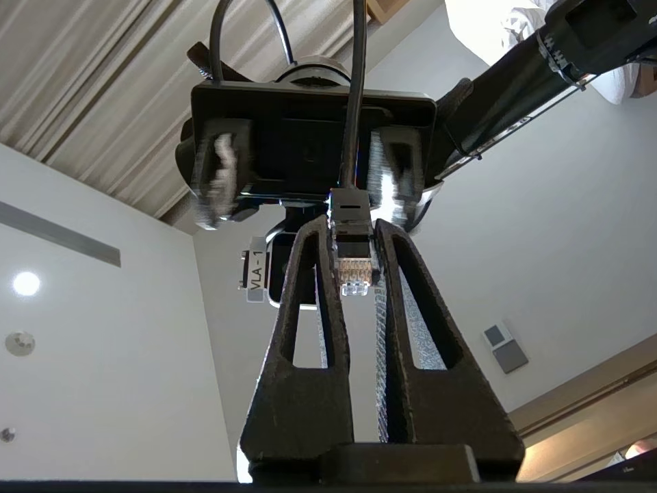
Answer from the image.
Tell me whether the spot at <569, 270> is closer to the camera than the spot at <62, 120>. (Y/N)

Y.

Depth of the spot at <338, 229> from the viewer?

0.12 m.

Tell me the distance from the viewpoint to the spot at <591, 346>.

1.37 m.

